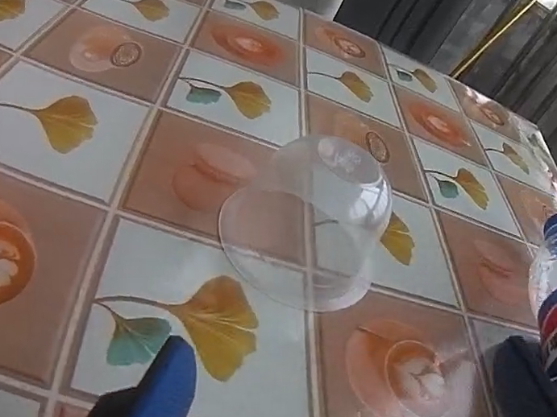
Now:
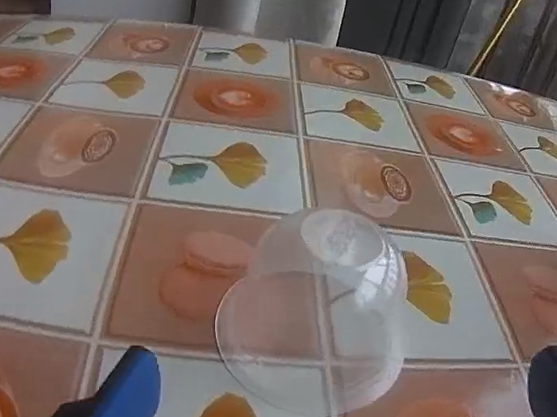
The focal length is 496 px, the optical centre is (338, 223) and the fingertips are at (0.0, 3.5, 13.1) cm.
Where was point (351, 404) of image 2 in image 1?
[325, 306]
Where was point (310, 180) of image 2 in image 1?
[307, 126]
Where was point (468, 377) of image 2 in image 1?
[421, 310]
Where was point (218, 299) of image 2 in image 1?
[222, 200]
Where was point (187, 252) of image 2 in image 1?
[198, 157]
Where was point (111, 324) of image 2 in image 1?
[128, 201]
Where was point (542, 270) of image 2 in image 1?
[490, 246]
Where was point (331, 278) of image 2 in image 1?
[316, 207]
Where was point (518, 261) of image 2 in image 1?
[471, 234]
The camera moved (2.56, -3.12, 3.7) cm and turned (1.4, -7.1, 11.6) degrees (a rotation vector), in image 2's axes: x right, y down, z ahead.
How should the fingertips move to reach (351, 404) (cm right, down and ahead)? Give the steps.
In image 1: (325, 306)
Lens distortion: too large to triangulate
Depth by eye ≈ 19.3 cm
Right of the camera ≈ 0.5 cm
Down from the camera ≈ 7.4 cm
Offset = (right, down, depth) - fingertips = (0.5, 7.4, 19.3) - (0.0, 3.5, 13.1) = (0.5, 3.9, 6.2) cm
Is that point where the fingertips would close? no
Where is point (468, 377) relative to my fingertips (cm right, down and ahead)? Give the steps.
In image 1: (421, 310)
Lens distortion: too large to triangulate
Depth by eye ≈ 21.8 cm
Right of the camera ≈ 6.1 cm
Down from the camera ≈ 7.2 cm
Offset = (right, down, depth) - fingertips = (6.1, 7.2, 21.8) - (0.0, 3.5, 13.1) = (6.1, 3.7, 8.7) cm
Is that point where the fingertips would close? no
